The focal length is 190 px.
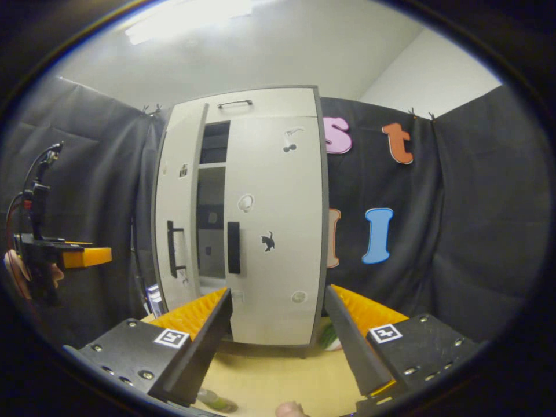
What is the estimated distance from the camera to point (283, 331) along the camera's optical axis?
42.5cm

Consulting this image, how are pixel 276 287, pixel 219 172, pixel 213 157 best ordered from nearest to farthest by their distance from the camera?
pixel 276 287, pixel 219 172, pixel 213 157

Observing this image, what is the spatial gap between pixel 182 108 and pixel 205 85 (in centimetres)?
195.7

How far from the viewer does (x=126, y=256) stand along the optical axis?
33.42 inches

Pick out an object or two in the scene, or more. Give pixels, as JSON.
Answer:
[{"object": "bottle", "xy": [214, 399]}, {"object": "light wooden tabletop", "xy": [274, 376]}, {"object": "white ceiling", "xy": [263, 52]}]

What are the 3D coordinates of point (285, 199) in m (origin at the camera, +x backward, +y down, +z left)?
(-0.453, -0.025, -0.019)

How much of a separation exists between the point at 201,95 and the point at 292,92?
1.110 feet

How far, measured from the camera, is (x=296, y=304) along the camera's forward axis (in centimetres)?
43.0

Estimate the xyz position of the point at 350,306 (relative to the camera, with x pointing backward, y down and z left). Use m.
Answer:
(-0.106, 0.077, -0.051)

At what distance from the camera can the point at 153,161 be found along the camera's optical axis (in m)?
0.96

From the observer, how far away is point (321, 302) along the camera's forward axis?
1.399ft

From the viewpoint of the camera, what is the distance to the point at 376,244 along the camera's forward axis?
0.83 m

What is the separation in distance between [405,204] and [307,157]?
0.71 meters

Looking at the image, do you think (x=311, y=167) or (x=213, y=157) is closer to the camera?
(x=311, y=167)

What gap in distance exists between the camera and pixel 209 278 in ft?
2.15

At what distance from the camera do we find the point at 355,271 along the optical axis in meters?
0.84

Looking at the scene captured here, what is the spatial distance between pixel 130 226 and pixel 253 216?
1000mm

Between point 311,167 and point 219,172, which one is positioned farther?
point 219,172
